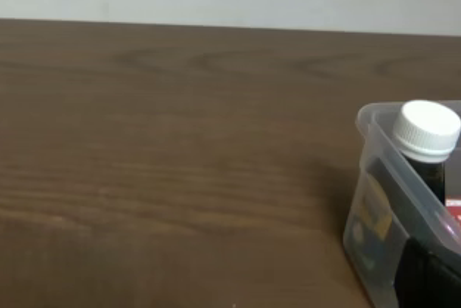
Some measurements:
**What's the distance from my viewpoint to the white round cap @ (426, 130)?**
0.240 metres

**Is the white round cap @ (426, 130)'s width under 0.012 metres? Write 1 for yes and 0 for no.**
0

